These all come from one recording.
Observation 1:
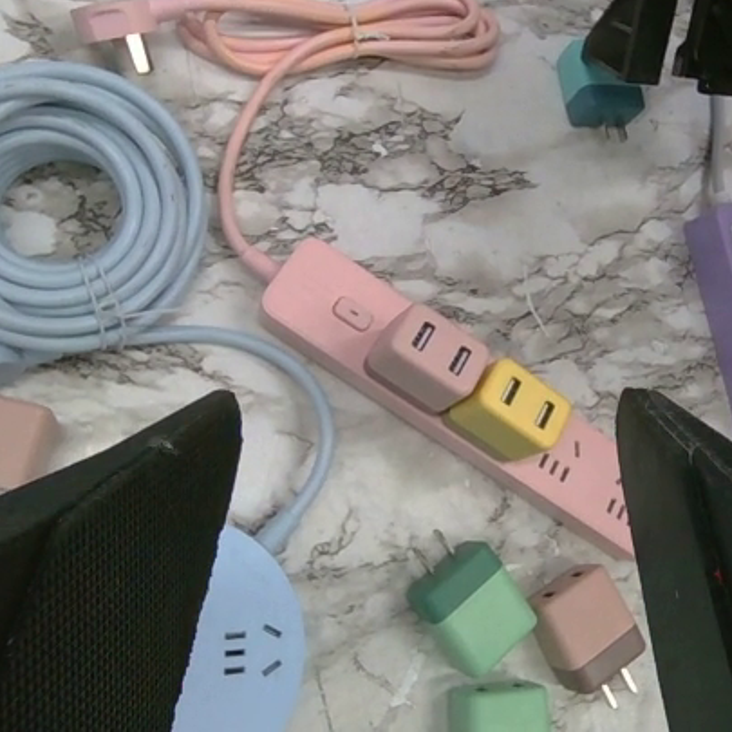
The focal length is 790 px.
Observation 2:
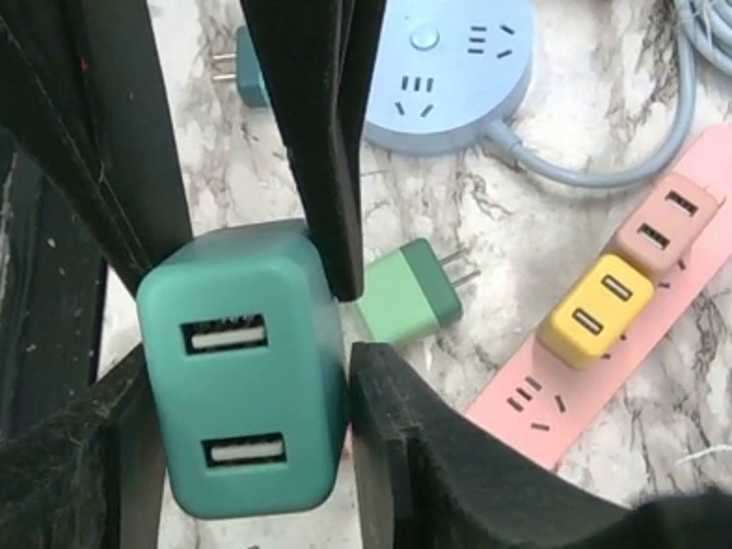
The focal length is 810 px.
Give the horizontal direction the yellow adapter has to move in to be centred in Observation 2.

Left.

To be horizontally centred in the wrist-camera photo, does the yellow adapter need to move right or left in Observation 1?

Left.

